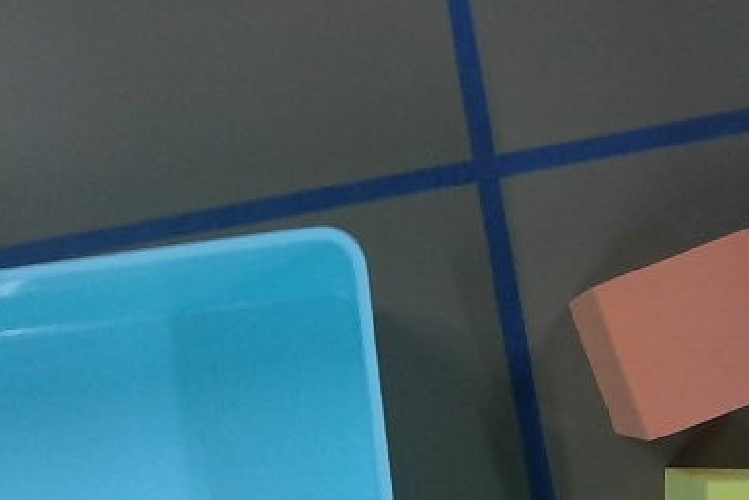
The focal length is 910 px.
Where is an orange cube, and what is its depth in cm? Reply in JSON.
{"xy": [687, 340], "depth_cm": 33.6}
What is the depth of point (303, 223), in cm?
40.4
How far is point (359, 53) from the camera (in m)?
0.405
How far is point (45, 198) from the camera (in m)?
0.410
